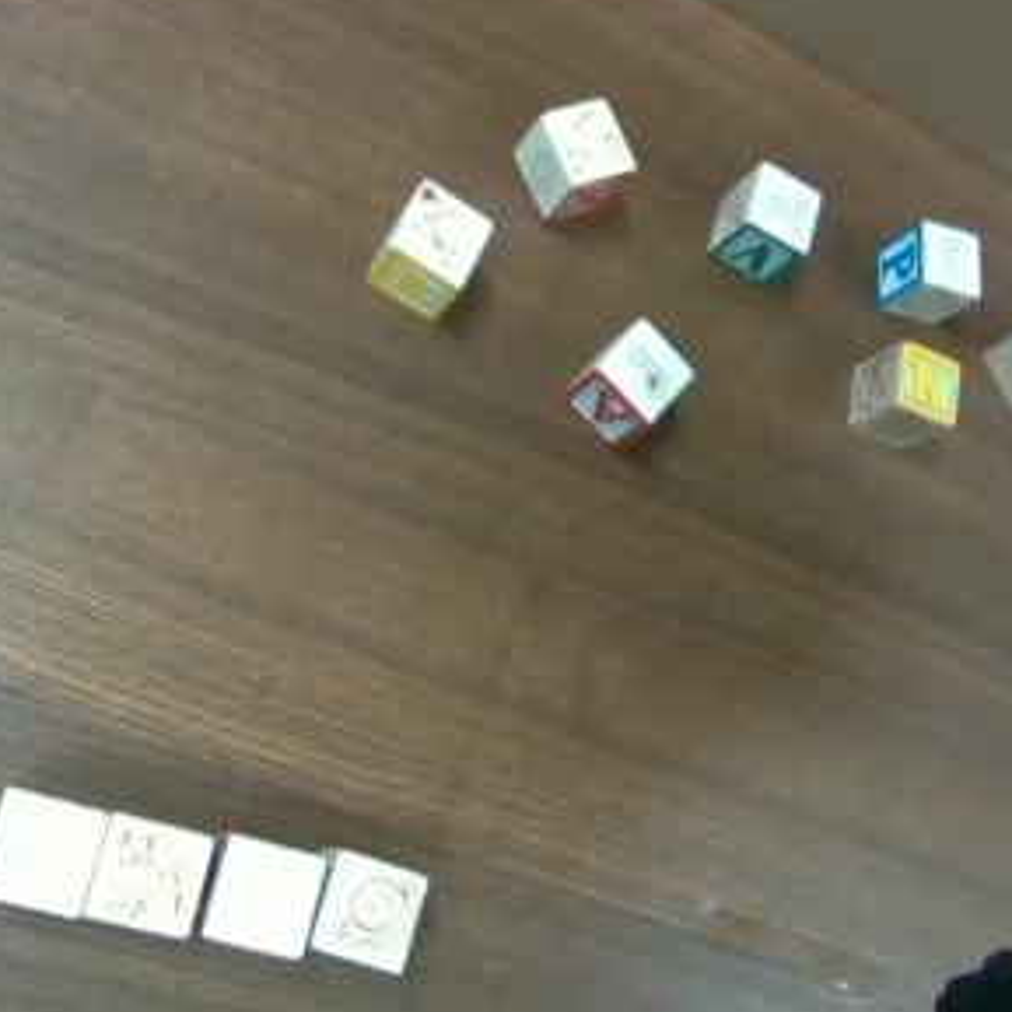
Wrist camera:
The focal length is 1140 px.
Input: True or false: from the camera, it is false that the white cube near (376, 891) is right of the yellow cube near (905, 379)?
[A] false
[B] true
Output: B
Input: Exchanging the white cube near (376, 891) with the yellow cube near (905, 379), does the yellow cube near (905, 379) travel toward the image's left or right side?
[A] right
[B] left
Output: B
